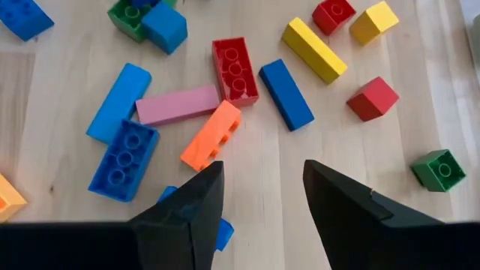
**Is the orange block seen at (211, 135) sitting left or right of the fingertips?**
left

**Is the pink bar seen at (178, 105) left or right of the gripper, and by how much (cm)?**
left: 6.7 centimetres

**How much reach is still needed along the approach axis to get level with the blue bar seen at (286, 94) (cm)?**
about 14.6 centimetres

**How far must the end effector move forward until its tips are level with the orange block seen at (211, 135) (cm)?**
about 9.7 centimetres

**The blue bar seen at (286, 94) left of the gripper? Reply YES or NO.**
NO

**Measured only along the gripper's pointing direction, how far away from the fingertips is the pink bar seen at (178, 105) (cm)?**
about 12.4 centimetres

